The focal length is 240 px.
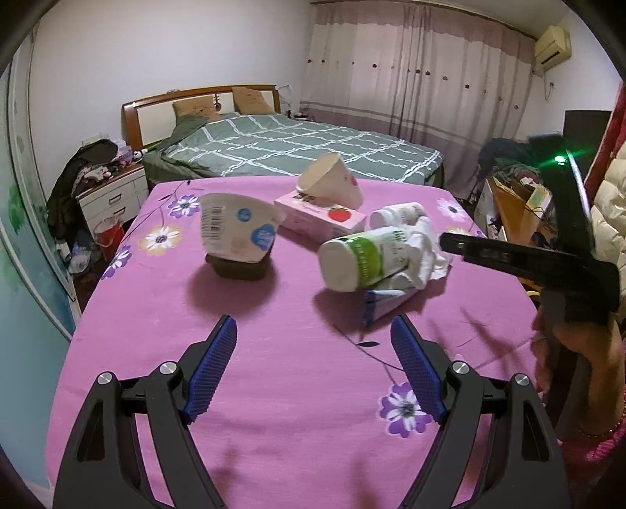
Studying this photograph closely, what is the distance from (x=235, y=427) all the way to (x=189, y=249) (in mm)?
228

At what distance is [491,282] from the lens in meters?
0.28

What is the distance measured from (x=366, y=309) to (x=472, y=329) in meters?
0.13

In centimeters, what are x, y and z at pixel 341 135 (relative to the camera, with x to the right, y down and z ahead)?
(26.7, -105.4, 189.0)

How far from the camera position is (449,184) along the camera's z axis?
8.163 feet

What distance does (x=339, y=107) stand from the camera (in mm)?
2799

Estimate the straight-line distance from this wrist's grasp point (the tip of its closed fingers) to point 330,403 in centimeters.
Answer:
8.4

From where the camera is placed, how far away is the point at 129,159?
1385mm

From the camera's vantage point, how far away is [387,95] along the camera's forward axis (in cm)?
240.4

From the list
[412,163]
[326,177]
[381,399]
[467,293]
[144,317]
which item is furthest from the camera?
[412,163]

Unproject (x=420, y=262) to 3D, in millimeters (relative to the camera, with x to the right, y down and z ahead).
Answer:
(118, 6, 240)

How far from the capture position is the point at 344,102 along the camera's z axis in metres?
2.73

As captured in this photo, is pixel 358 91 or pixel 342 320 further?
pixel 358 91

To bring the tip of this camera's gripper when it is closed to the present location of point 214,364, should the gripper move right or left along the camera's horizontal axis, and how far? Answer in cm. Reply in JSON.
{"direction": "left", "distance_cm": 3.8}

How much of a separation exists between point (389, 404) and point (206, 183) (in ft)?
1.46

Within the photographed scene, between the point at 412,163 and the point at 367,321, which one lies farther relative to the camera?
the point at 412,163

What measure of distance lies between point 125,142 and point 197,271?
2059 mm

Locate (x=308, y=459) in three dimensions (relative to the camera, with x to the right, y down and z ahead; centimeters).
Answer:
(-0.1, 14.0, 12.3)

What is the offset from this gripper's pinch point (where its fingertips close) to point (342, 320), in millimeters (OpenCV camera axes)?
(31, 25, 94)

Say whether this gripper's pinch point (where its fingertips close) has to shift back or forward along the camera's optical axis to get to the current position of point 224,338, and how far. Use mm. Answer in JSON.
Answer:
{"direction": "back", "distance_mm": 33}

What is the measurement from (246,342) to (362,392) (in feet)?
0.35

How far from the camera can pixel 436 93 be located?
6.739 feet

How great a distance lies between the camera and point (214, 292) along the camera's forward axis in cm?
23.8

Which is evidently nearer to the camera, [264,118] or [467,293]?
[467,293]

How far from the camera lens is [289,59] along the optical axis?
2.41 m

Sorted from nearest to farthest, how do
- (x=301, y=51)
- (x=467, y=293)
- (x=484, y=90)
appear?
(x=467, y=293), (x=484, y=90), (x=301, y=51)

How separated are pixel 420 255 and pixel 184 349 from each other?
9.96 inches
